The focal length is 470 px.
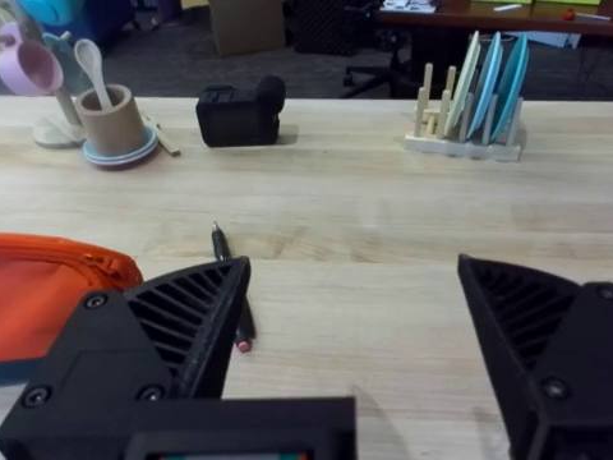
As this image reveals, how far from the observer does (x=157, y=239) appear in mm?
442

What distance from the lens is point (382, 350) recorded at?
1.088 feet

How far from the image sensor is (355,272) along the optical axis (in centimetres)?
39.0

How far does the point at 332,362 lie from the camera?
0.33m

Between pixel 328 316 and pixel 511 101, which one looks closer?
pixel 328 316

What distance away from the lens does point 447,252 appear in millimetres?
399

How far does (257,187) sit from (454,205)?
20.1 cm

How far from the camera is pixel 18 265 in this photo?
31.5 cm

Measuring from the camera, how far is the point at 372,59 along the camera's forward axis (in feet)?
9.80

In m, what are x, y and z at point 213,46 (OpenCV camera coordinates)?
(-0.649, -1.299, 3.360)

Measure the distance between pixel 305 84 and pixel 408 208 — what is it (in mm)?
2474

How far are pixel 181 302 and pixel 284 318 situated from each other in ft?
0.69

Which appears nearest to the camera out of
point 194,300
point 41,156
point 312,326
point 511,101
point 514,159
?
point 194,300

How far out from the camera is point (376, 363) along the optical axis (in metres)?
0.32

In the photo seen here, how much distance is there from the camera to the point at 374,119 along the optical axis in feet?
1.93

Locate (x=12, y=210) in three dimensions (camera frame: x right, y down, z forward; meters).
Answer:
(-0.292, -0.020, 0.494)

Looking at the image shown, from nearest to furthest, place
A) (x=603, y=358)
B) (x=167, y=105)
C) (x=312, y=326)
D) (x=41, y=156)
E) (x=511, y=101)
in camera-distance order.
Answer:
(x=603, y=358)
(x=312, y=326)
(x=511, y=101)
(x=41, y=156)
(x=167, y=105)

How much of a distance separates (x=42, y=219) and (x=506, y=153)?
478mm

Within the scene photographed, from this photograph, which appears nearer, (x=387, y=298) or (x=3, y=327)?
(x=3, y=327)

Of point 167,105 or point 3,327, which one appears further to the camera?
point 167,105

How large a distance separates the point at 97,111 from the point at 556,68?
9.446 ft

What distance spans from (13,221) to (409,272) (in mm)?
382

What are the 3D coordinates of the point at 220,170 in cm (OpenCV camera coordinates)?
(-9.3, -6.5, 52.1)
